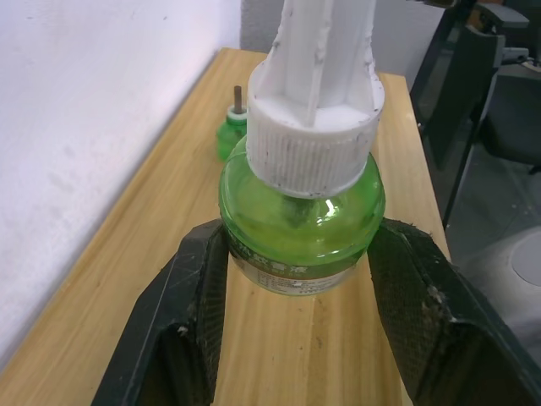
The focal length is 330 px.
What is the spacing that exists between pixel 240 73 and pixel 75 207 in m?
0.29

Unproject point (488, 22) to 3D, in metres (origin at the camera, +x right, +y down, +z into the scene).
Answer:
(0.540, -0.444, 0.818)

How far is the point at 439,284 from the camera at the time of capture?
0.207 ft

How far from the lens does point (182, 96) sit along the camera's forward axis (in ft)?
1.32

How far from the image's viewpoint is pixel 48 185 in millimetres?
233

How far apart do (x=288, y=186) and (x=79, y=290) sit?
8.92 inches

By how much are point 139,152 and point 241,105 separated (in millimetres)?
120

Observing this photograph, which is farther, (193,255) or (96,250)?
(96,250)

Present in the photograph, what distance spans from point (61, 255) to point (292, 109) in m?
0.26

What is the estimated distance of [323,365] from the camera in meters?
0.21

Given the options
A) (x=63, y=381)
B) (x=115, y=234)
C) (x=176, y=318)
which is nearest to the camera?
(x=176, y=318)

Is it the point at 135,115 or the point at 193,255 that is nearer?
the point at 193,255

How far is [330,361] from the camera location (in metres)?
0.22

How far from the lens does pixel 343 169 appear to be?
64 mm

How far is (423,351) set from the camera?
6.4 centimetres

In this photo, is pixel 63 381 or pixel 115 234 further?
pixel 115 234

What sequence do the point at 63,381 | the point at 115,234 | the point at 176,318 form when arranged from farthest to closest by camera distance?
the point at 115,234
the point at 63,381
the point at 176,318

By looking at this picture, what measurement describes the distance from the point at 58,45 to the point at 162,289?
224 millimetres

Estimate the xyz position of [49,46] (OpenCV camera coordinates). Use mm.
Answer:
(-140, -98, 209)

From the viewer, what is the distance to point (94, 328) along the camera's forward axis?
21.8 cm

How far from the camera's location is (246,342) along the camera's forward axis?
22.3 centimetres

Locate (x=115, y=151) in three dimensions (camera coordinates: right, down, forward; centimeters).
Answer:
(-13.8, -4.4, 29.6)
